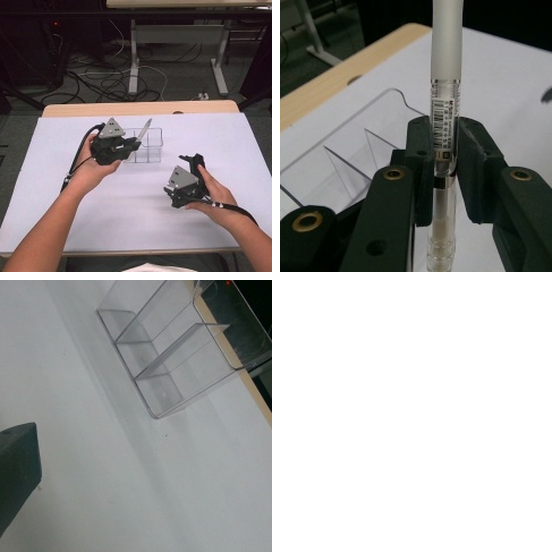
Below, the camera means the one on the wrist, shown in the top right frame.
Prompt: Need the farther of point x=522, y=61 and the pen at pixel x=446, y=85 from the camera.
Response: Point x=522, y=61 is further away.

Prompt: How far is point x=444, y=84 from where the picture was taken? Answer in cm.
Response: It's roughly 9.2cm from the lens.

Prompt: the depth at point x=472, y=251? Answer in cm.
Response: Around 23.2cm.

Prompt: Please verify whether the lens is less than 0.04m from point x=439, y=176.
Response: No

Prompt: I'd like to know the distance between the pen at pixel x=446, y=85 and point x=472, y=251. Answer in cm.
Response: Roughly 19.5cm in a straight line.

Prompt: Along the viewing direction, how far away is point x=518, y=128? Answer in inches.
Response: That's 13.0in.

